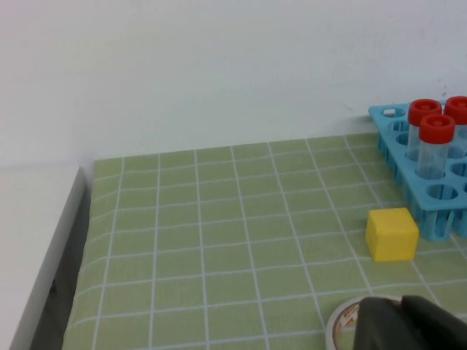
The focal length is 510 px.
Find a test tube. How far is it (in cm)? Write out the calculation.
Location: (421, 107)
Edge pixels: (407, 145), (430, 99)
Apparent span = √((430 - 407)² + (145 - 99)²) = 51 px
Real span ≈ 5.4 cm
Depth = focal length × real span / apparent span = 510 × 5.4 / 51 = 54.0 cm
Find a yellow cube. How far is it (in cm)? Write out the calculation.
Location: (392, 235)
Edge pixels: (365, 235), (418, 233)
Apparent span = √((418 - 365)² + (235 - 233)²) = 53 px
Real span ≈ 5.1 cm
Depth = focal length × real span / apparent span = 510 × 5.1 / 53 = 49.1 cm
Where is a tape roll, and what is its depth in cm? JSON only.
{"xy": [345, 314], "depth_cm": 42.7}
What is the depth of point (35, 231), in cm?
59.8
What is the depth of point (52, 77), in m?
0.651
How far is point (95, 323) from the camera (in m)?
0.469
